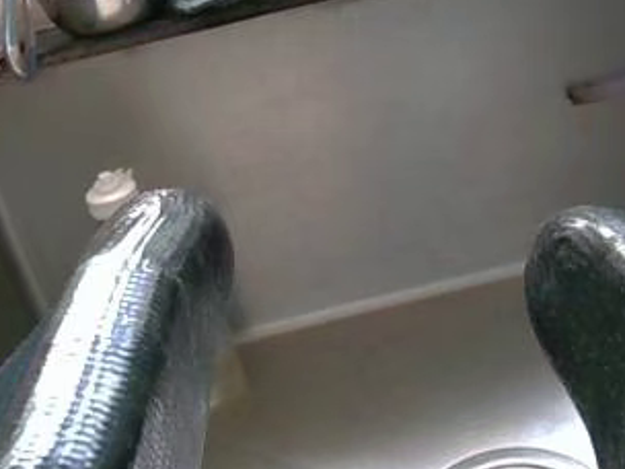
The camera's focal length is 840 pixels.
What's the camera depth reading for pixel <603, 130>? Round it.
Answer: around 21 inches
Pixel <163, 321> is it farther from camera than pixel <323, 44>?
Answer: no
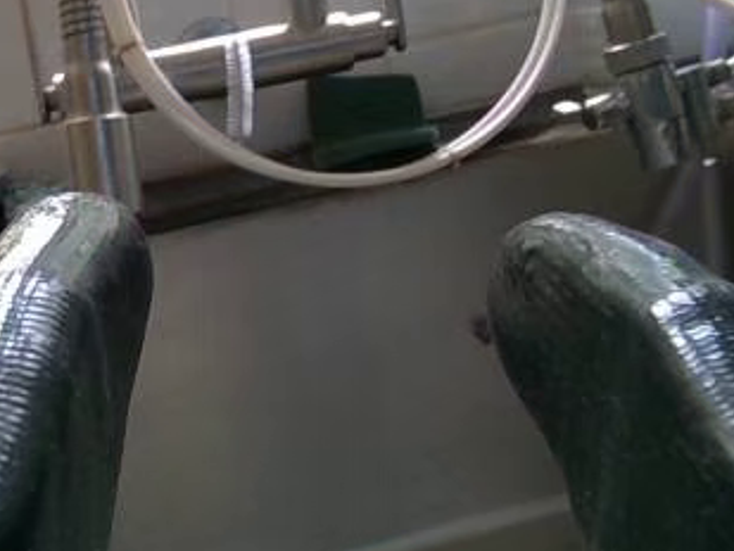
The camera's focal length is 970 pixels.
What's the camera depth reading for pixel <678, 148>? Round it.
Answer: around 15 inches
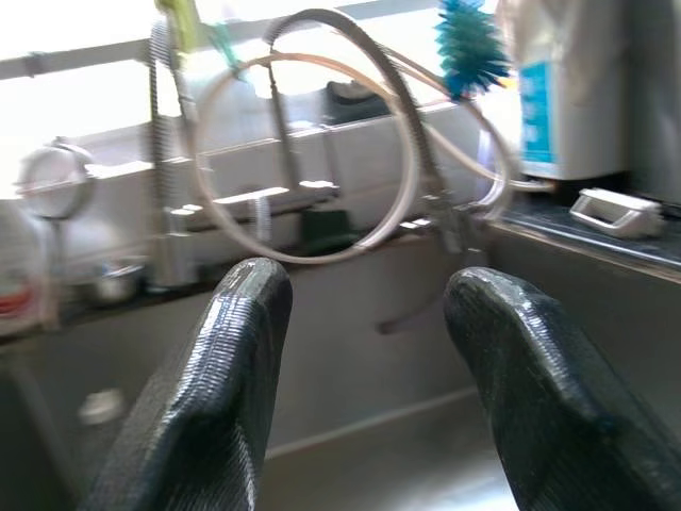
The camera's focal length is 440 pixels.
What's the camera depth reading for pixel <89, 241>? Round it.
Answer: around 19 inches
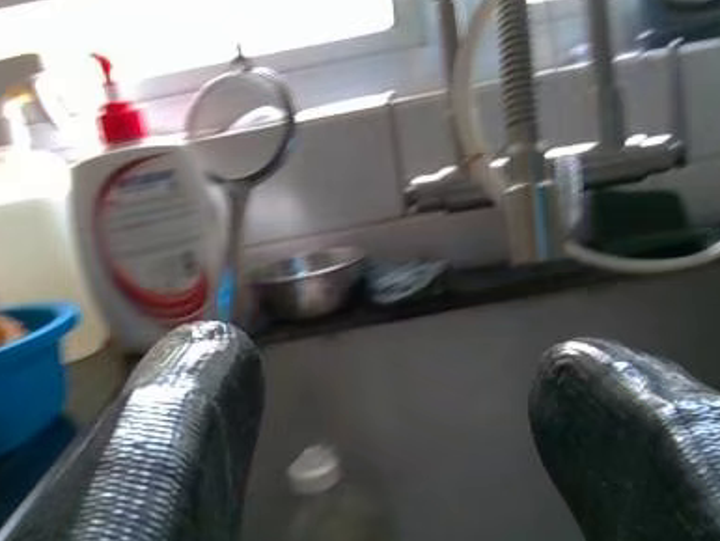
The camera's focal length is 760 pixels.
What's the camera depth reading for pixel <12, 519>? Round it.
Answer: around 11 inches
